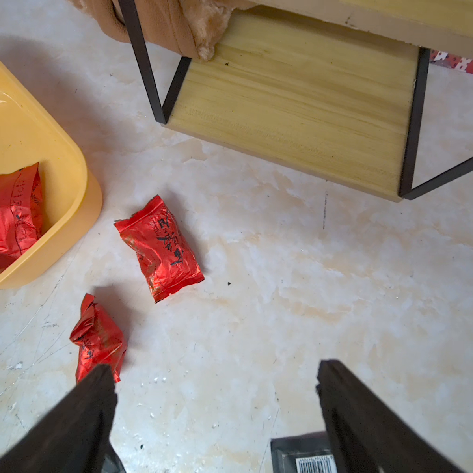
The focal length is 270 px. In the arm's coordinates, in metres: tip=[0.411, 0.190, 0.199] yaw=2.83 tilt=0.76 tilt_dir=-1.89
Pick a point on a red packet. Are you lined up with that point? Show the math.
Red packet: pixel (150, 233)
Spot straight below the gripper: (213, 342)
Offset right in the image ≈ -0.064 m
Offset up in the image ≈ 0.098 m
Image right, in the arm's axes = (cos(yaw), sin(yaw)) = (cos(2.83), sin(2.83)) = (-0.952, 0.307)
Image up, in the arm's axes = (-sin(yaw), cos(yaw)) = (-0.307, -0.952)
Move = offset right * image right + offset up * image up = -0.064 * (-0.952, 0.307) + 0.098 * (-0.307, -0.952) = (0.031, -0.113) m
Target = tip + move = (0.411, 0.190) + (0.031, -0.113) = (0.442, 0.077) m
Distance to move = sqrt(0.031^2 + (-0.113)^2) = 0.117 m
Lined up (within 0.02 m)? 0.117 >= 0.02, so no
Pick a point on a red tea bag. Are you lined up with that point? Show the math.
Red tea bag: pixel (98, 336)
Spot straight below the gripper: (213, 342)
Offset right in the image ≈ -0.101 m
Offset up in the image ≈ 0.007 m
Image right, in the arm's axes = (cos(yaw), sin(yaw)) = (cos(2.83), sin(2.83)) = (-0.952, 0.307)
Image up, in the arm's axes = (-sin(yaw), cos(yaw)) = (-0.307, -0.952)
Move = offset right * image right + offset up * image up = -0.101 * (-0.952, 0.307) + 0.007 * (-0.307, -0.952) = (0.094, -0.038) m
Target = tip + move = (0.411, 0.190) + (0.094, -0.038) = (0.505, 0.152) m
Distance to move = sqrt(0.094^2 + (-0.038)^2) = 0.101 m
Lined up (within 0.02 m)? 0.101 >= 0.02, so no
